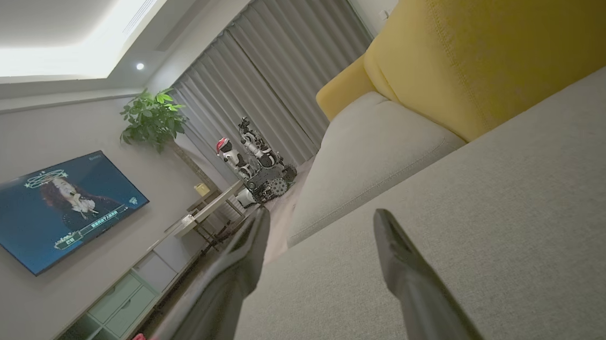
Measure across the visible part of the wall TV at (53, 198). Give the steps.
Physical size: about 74.1 cm
Opposite edges: (36, 171), (83, 245)
Size in the image = sqrt((83 - 36)^2 + (245 - 171)^2) = 88 px
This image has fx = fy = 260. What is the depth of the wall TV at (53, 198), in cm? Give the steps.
Depth = focal length * physical size / size in the image = 260 * 74.1 / 88 = 218.9 cm
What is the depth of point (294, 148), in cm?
399.6
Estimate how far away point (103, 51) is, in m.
2.814
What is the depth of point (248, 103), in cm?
382.2
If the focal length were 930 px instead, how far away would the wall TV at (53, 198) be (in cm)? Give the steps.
Depth = focal length * physical size / size in the image = 930 * 74.1 / 88 = 783.1 cm
